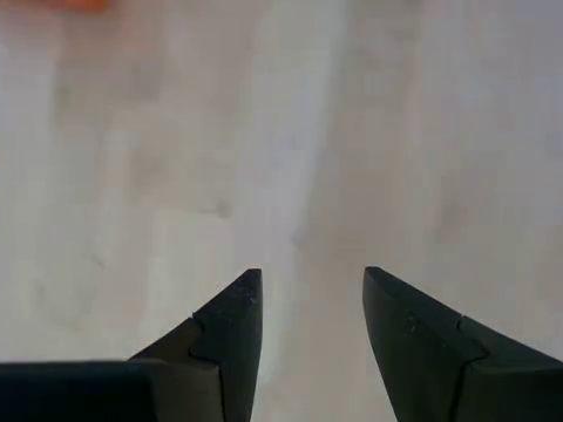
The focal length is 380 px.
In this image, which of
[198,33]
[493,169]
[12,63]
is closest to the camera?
[493,169]

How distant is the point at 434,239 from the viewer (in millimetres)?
219

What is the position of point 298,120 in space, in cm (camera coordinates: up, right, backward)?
(5.5, 1.0, -23.0)

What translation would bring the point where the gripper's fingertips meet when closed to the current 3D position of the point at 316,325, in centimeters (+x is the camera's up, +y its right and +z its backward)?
(-5.0, 1.3, -12.4)

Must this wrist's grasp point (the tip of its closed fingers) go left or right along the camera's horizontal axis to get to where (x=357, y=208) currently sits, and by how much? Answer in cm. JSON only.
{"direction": "right", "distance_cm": 3.6}

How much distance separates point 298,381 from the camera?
0.777 ft

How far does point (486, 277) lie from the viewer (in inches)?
8.47

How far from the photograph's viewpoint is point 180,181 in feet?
0.802

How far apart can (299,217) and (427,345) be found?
165mm

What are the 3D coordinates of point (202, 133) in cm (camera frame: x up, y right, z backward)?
(4.9, -5.0, -24.1)

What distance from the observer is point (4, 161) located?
26.7 cm

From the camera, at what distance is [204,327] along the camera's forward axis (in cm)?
7.0

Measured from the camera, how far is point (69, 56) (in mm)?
254

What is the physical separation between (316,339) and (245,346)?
16.6cm

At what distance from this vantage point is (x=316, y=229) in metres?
0.231

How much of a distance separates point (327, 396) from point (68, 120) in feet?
0.820

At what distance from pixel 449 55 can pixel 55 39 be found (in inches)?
9.98

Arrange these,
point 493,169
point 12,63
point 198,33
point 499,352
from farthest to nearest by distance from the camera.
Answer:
point 12,63 → point 198,33 → point 493,169 → point 499,352

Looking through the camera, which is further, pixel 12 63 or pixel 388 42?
pixel 12 63

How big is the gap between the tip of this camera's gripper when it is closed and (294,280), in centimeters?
12.7

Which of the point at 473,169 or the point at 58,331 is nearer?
the point at 473,169

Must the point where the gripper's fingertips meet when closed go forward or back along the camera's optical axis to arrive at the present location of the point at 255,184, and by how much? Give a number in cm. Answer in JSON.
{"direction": "forward", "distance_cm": 12.7}

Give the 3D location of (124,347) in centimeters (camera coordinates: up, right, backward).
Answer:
(-9.4, -10.8, -25.7)

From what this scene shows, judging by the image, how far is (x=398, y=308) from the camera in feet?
0.266

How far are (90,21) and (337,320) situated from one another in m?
0.252

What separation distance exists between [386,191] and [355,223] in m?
0.025

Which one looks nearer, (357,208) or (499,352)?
(499,352)
